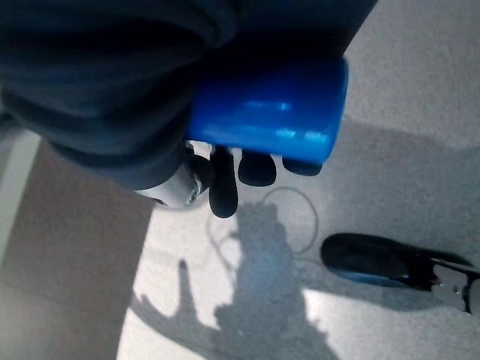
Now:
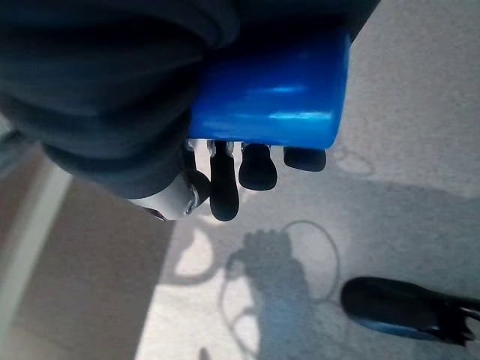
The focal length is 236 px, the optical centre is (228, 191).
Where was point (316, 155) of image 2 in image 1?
moved
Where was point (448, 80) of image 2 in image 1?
[440, 35]
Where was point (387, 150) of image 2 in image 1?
[374, 107]
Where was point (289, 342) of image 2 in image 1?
[272, 288]
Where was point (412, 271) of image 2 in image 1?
[388, 224]
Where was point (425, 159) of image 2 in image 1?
[410, 116]
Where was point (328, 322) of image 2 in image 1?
[308, 271]
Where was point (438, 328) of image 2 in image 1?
[408, 276]
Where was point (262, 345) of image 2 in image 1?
[247, 290]
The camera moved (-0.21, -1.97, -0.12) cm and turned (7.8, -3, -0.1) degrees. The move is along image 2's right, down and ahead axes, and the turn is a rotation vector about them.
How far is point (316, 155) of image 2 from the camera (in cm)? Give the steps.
Same point in image 1: it moved, so can't triangulate
Depth by eye ≈ 13.8 cm
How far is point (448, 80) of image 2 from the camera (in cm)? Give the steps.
Same point in image 1: (440, 35)
Lens distortion: small
Corrected for the turn = (440, 35) rotated by (-7.8, 3, 0.1) degrees = (446, 72)
Shift in y = 72 - 80 = -8 px, too small to triangulate
Depth by eye ≈ 50.0 cm
